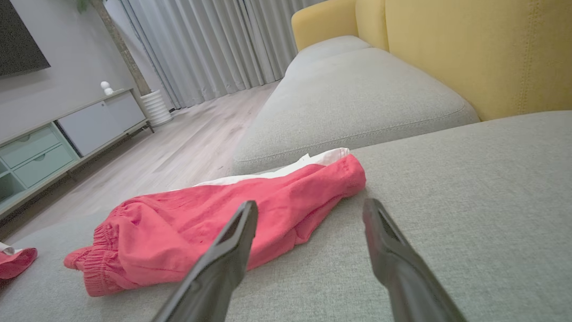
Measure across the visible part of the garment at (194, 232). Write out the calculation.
Real size ~ 28.8 cm
Edges: (64, 264), (356, 193)
Apparent size = sqrt((356 - 64)**2 + (264 - 193)**2) = 301 px
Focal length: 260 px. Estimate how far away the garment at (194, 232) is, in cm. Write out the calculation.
Depth = focal length * real size / apparent size = 260 * 28.8 / 301 = 24.9 cm
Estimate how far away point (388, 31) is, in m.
1.298
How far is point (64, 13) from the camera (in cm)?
234.8
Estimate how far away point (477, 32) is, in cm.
50.3
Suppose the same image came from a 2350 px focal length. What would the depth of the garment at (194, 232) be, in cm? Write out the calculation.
Depth = focal length * real size / apparent size = 2350 * 28.8 / 301 = 224.9 cm
